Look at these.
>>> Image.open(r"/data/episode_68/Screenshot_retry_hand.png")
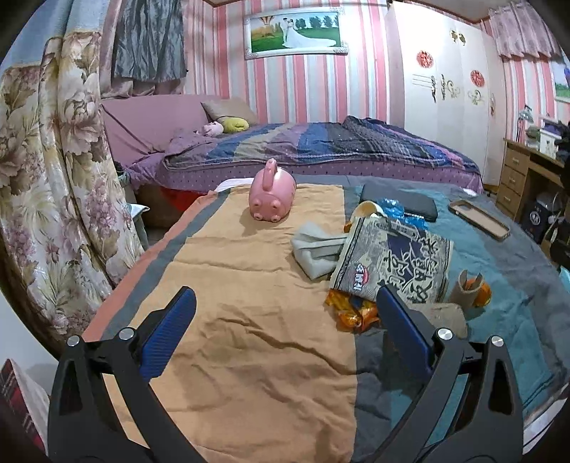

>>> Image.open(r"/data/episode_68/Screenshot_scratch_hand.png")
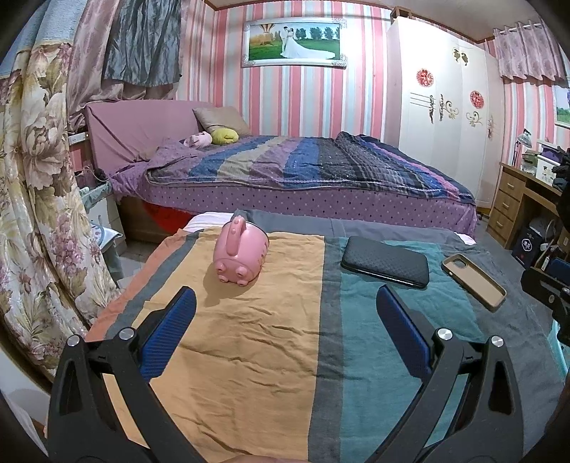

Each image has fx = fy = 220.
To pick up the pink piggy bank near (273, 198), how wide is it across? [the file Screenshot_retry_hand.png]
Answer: 0.072 meters
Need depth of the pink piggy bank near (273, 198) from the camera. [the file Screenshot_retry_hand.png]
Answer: 0.331 meters
